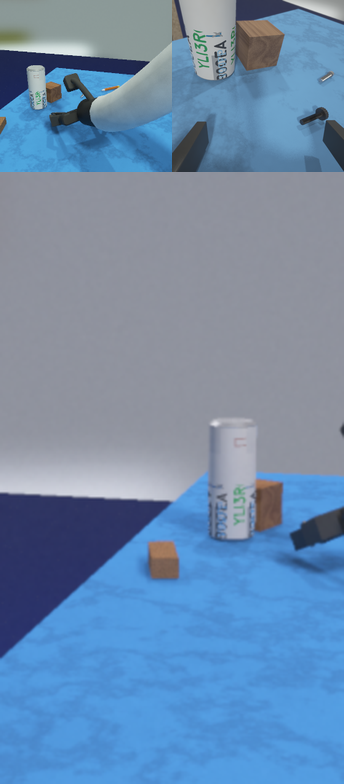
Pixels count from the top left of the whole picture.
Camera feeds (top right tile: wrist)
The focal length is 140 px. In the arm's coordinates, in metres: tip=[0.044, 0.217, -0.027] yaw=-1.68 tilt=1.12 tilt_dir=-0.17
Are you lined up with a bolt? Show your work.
Bolt: at (319, 114)
Where the gripper would land if lowered vertically: (262, 143)
Offset right in the picture ~ 0.061 m
Offset up in the picture ~ 0.030 m
Picture right, in the arm's axes = (cos(yaw), sin(yaw)) = (cos(-1.68), sin(-1.68)) = (-0.109, -0.994)
Picture up, in the arm's axes = (-sin(yaw), cos(yaw)) = (0.994, -0.109)
Move = offset right * picture right + offset up * picture up = 0.061 * (-0.109, -0.994) + 0.030 * (0.994, -0.109) = (0.023, -0.064) m
Target = tip + move = (0.044, 0.217) + (0.023, -0.064) = (0.067, 0.153) m
Length of the move = sqrt(0.023**2 + (-0.064)**2) = 0.068 m
Lined up (within 0.02 m)? 0.068 >= 0.02, so no
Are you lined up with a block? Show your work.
Block: at (258, 44)
Where the gripper would land if lowered vertically: (262, 143)
Offset right in the picture ~ -0.007 m
Offset up in the picture ~ 0.113 m
Picture right, in the arm's axes = (cos(yaw), sin(yaw)) = (cos(-1.68), sin(-1.68)) = (-0.109, -0.994)
Picture up, in the arm's axes = (-sin(yaw), cos(yaw)) = (0.994, -0.109)
Move = offset right * picture right + offset up * picture up = -0.007 * (-0.109, -0.994) + 0.113 * (0.994, -0.109) = (0.113, -0.005) m
Target = tip + move = (0.044, 0.217) + (0.113, -0.005) = (0.157, 0.212) m
Length of the move = sqrt(0.113**2 + (-0.005)**2) = 0.113 m
Lined up (within 0.02 m)? 0.113 >= 0.02, so no
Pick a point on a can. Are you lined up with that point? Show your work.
Can: at (210, 36)
Where the gripper would land if lowered vertically: (262, 143)
Offset right in the picture ~ -0.057 m
Offset up in the picture ~ 0.077 m
Picture right, in the arm's axes = (cos(yaw), sin(yaw)) = (cos(-1.68), sin(-1.68)) = (-0.109, -0.994)
Picture up, in the arm's axes = (-sin(yaw), cos(yaw)) = (0.994, -0.109)
Move = offset right * picture right + offset up * picture up = -0.057 * (-0.109, -0.994) + 0.077 * (0.994, -0.109) = (0.083, 0.048) m
Target = tip + move = (0.044, 0.217) + (0.083, 0.048) = (0.127, 0.265) m
Length of the move = sqrt(0.083**2 + 0.048**2) = 0.096 m
Lined up (within 0.02 m)? 0.096 >= 0.02, so no
